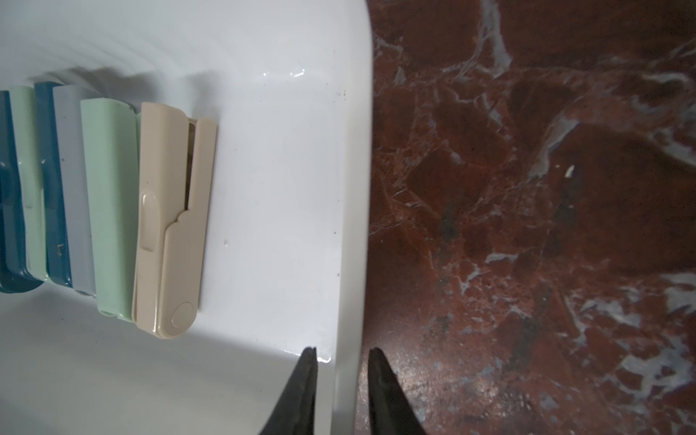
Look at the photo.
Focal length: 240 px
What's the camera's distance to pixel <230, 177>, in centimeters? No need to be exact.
16 centimeters
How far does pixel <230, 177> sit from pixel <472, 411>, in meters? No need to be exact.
0.20 meters
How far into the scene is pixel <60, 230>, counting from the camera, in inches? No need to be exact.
7 inches
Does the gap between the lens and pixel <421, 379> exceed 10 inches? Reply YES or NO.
NO
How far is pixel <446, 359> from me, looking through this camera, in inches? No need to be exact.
6 inches
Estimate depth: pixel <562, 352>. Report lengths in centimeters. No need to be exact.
12 centimeters
